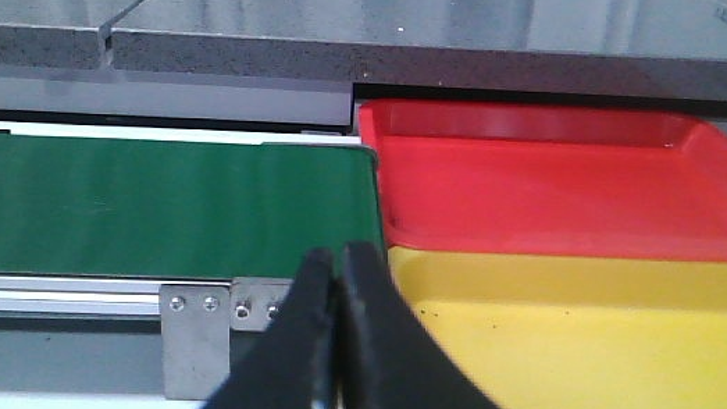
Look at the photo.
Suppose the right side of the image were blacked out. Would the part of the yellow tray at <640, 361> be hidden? yes
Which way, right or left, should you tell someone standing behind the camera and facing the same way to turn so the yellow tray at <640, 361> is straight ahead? right
